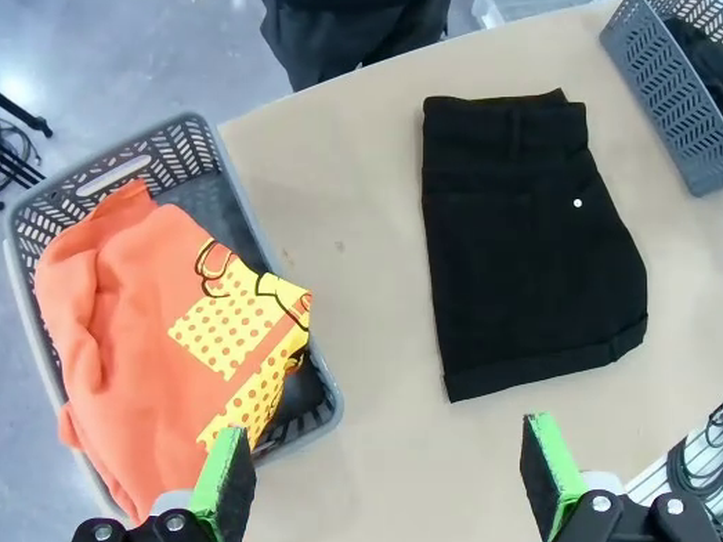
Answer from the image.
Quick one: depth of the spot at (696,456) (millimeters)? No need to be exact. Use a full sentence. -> From the viewpoint of this photo, the spot at (696,456) is 659 millimeters away.
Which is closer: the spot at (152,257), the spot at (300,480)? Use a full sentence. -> Checking the spot at (152,257) against the spot at (300,480), the one with less depth is the spot at (152,257).
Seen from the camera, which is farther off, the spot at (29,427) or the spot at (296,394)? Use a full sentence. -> Depth comparison of the spot at (29,427) and the spot at (296,394): the farther is the spot at (29,427).
